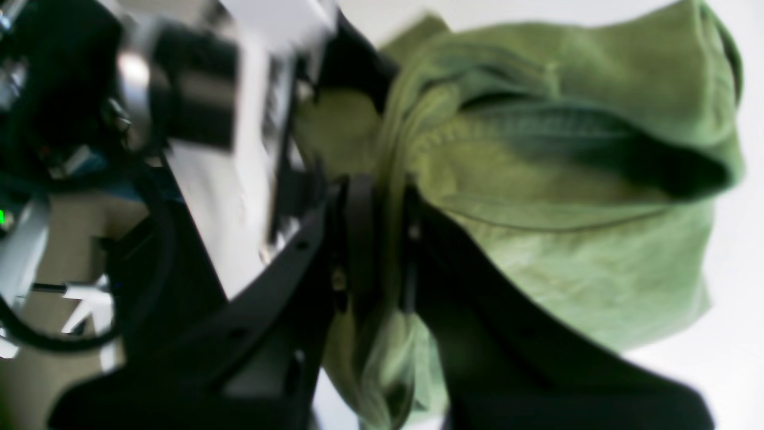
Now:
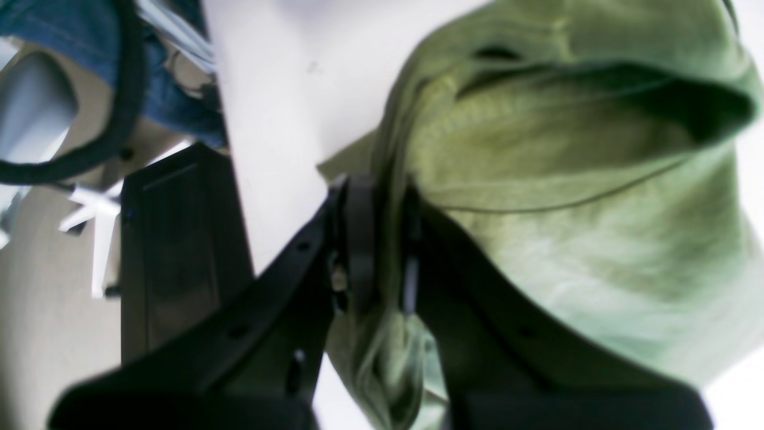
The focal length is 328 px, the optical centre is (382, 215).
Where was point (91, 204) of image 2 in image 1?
[85, 298]
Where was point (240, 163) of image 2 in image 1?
[180, 183]
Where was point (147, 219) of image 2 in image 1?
[134, 284]
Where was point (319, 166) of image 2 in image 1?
hidden
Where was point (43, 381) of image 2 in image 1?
out of view
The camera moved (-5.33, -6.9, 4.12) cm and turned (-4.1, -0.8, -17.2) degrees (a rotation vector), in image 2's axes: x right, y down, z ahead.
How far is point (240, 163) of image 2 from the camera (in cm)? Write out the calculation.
Match in image 1: (180, 183)
Lens distortion: small
With the camera's turn undone = (180, 183) rotated by (4.1, 0.8, 17.2) degrees = (205, 101)
Disparity in y = 101 - 163 = -62 px
Pixels from centre = 101 - 215 = -114 px
Depth = (focal length * move down - pixels from centre * move ahead) / disparity = (328 * (-6.9) - (-114) * 4.12) / (-62) = (-2263.2 - (-469.68)) / (-62) = -1793.52 / (-62) = 28.9 cm
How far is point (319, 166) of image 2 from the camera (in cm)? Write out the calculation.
Match in image 1: hidden, so can't triangulate
Depth ≈ 26.8 cm
